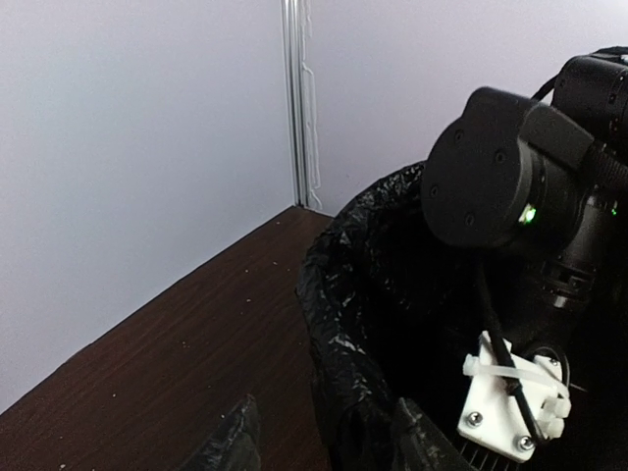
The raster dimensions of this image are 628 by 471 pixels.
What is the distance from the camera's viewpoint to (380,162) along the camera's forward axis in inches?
28.72

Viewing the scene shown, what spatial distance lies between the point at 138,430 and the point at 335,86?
75.4 cm

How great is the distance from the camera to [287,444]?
34.4 cm

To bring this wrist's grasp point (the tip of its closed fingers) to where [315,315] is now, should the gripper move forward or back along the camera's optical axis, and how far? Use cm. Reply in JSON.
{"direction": "forward", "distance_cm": 5.4}

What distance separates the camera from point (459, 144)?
0.410 ft

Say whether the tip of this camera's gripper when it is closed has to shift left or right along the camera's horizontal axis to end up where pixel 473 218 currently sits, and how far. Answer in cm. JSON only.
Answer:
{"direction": "right", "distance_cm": 5.6}

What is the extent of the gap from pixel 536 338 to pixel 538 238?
0.204ft

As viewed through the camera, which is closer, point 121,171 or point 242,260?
point 121,171

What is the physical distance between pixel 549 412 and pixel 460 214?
9.6cm

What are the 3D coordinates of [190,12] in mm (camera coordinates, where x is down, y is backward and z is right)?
(-417, -458, -235)

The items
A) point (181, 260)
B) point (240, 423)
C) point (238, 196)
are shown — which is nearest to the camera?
point (240, 423)

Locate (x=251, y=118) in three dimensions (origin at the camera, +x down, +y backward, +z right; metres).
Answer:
(-0.276, -0.670, -0.153)

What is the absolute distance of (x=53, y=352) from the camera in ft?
1.34

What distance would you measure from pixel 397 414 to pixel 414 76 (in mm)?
649

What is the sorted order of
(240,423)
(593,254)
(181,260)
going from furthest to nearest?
(181,260) > (593,254) > (240,423)

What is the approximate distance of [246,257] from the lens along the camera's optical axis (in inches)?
26.49

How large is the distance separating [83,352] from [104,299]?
0.340 ft

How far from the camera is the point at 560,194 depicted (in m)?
0.11

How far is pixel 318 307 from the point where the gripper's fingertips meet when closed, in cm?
6.2

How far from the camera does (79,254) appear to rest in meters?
0.43

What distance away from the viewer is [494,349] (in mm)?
128

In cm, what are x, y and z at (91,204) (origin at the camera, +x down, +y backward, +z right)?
(-6.5, -43.3, -36.4)

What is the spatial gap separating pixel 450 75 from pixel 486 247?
568mm

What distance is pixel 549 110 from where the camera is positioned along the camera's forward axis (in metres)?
0.09

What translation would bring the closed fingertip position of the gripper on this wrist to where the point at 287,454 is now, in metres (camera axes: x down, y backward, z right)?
(0.192, -0.241, -0.042)

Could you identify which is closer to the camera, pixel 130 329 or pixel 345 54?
pixel 130 329
